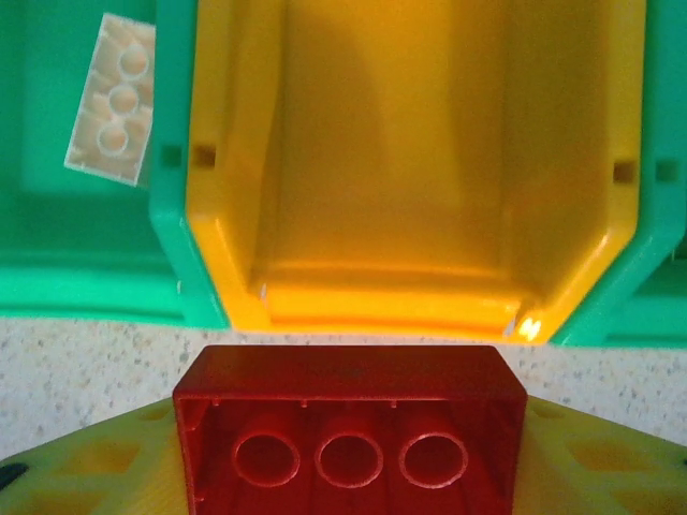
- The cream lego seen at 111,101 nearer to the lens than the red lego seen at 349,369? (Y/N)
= N.
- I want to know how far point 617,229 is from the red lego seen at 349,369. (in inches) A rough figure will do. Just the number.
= 3
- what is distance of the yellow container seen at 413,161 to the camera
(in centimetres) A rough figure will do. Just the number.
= 19
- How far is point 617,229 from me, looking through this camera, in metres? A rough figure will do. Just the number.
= 0.11
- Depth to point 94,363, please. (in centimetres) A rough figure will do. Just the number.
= 20
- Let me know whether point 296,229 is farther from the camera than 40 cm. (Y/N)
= N.
